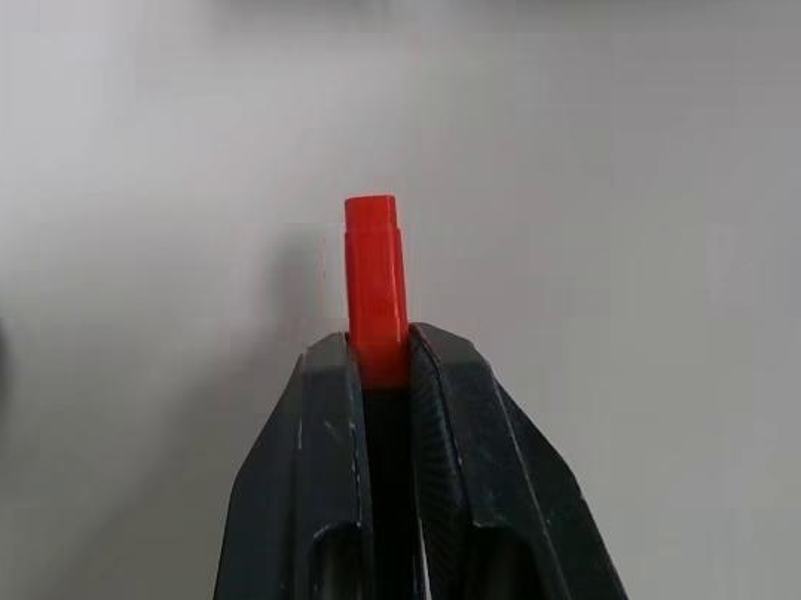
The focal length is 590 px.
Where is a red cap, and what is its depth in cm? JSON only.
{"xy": [373, 281], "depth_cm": 9.2}
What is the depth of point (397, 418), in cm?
8.7
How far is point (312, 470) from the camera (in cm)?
6.4
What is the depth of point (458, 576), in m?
0.06
